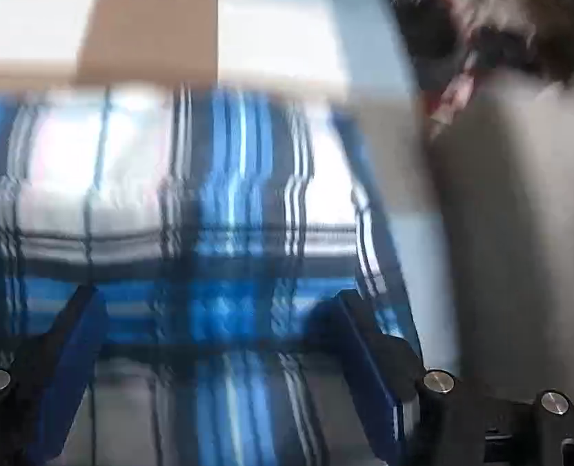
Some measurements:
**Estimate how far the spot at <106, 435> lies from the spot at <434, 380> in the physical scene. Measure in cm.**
approx. 8.1 cm

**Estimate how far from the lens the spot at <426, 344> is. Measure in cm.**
approx. 13.4 cm

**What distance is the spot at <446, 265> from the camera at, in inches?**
approx. 5.8 in

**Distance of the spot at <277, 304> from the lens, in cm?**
approx. 12.1 cm

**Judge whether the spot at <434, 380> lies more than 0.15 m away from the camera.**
no

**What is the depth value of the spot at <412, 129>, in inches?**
approx. 6.4 in

